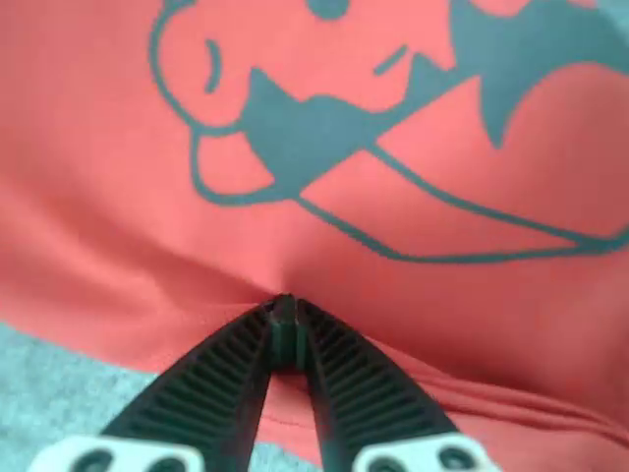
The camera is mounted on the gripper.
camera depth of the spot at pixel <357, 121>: 0.104 metres
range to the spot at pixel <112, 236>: 0.121 metres
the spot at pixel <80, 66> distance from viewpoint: 0.104 metres
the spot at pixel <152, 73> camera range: 0.104 metres
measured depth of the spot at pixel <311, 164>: 0.109 metres
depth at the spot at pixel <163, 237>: 0.120 metres
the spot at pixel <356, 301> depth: 0.121 metres
